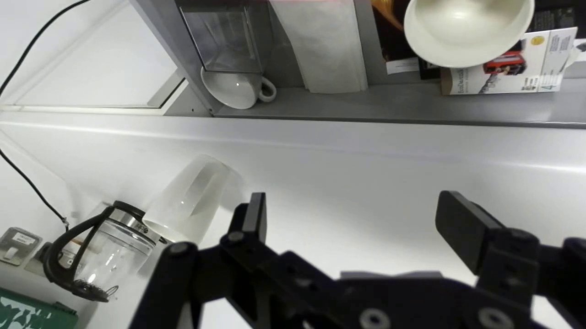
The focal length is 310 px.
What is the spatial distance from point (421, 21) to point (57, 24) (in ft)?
3.211

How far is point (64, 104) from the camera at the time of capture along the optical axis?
62.4 centimetres

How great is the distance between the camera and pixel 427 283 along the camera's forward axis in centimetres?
8.4

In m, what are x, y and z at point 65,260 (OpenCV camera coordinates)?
(-0.561, 0.244, 0.790)

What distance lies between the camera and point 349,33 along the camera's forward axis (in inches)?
15.16

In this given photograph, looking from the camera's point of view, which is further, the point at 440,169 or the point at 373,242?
the point at 373,242

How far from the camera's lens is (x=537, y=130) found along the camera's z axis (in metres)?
0.222

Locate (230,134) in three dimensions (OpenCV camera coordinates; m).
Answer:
(-0.066, -0.033, 0.352)

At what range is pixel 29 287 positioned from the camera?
0.890 m

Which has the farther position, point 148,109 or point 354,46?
point 148,109

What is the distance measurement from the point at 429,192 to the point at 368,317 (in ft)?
0.752

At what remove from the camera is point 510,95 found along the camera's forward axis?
1.163 feet

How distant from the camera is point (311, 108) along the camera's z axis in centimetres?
47.1

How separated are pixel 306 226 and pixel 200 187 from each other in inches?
7.24

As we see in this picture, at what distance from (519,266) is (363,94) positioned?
1.253ft

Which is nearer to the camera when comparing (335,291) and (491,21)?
(335,291)

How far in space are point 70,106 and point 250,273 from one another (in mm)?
667

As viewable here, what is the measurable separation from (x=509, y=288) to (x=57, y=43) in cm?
110.7

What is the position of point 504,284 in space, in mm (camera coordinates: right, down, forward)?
(58, 33, 85)

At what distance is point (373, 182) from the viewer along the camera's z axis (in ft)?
0.977

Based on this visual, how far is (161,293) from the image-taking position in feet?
0.286

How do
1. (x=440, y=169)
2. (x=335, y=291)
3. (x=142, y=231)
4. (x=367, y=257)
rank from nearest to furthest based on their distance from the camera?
(x=335, y=291) → (x=440, y=169) → (x=367, y=257) → (x=142, y=231)

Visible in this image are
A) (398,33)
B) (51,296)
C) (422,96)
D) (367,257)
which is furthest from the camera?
(51,296)
